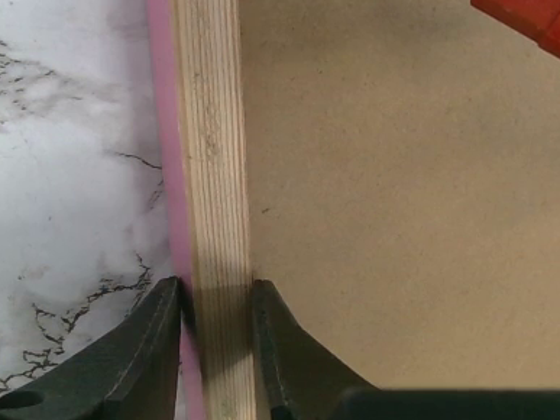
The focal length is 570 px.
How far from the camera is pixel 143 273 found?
0.148 metres

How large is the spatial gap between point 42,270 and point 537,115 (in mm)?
150

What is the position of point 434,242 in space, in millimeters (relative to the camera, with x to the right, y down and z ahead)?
(47, 10, 177)

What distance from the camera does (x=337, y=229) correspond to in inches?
6.27

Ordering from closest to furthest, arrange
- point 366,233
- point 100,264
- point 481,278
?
point 100,264
point 366,233
point 481,278

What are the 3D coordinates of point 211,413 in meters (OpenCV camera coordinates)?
(-0.018, 0.053, 0.146)

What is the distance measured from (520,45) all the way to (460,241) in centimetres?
6.0

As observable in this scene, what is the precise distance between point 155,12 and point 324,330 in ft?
0.328

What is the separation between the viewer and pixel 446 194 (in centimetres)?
17.3

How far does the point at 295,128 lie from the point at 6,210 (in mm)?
73

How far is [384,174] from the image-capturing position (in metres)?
0.160

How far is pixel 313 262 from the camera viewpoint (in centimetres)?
15.9

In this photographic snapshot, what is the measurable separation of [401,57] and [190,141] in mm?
64

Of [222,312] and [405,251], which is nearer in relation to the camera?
[222,312]

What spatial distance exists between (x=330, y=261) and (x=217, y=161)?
5.2 cm

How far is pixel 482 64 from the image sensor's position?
164 mm

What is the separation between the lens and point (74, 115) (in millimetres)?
129

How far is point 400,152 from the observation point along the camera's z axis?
0.527ft

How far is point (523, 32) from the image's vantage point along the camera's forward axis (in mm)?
101

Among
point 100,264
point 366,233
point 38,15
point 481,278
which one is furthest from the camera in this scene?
point 481,278

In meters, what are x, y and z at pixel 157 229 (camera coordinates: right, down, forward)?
(-0.032, 0.005, 0.146)

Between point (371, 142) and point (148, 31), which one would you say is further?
point (371, 142)
